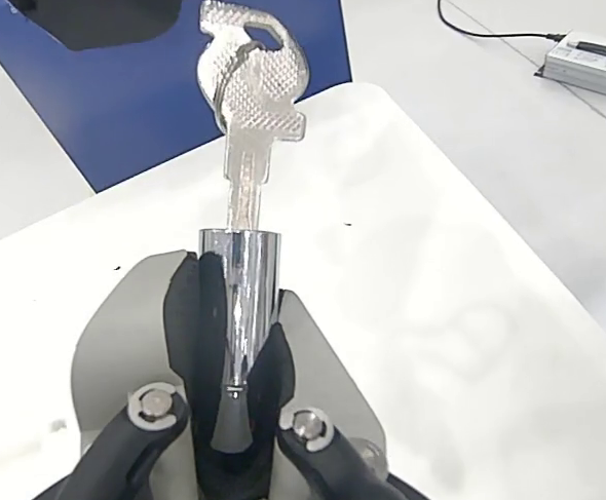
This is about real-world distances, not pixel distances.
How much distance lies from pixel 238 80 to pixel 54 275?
0.51 meters

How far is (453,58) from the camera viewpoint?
5.421 feet

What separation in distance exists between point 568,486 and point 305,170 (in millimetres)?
378

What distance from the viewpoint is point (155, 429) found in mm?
75

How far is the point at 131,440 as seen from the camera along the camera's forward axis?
73 mm

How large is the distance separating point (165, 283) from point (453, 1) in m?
2.02

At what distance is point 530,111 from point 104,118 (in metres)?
1.19

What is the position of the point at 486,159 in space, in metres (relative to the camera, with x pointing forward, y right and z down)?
(1.358, 0.469, -0.230)

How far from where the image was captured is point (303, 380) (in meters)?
0.10

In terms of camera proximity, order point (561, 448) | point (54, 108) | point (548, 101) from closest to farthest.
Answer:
point (561, 448), point (54, 108), point (548, 101)

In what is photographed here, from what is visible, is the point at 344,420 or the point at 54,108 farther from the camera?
the point at 54,108

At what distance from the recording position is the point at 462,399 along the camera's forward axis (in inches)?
14.44

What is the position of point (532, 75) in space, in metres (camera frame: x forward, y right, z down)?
(1.518, 0.646, -0.492)

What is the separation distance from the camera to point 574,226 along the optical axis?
1174 mm

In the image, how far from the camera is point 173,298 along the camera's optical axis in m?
0.10

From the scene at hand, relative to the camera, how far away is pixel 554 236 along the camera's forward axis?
1168 mm

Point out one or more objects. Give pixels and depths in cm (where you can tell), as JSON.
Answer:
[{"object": "grey box", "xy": [600, 70], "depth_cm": 137.7}, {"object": "black cable", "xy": [441, 0]}]

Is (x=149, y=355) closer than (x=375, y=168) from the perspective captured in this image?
Yes
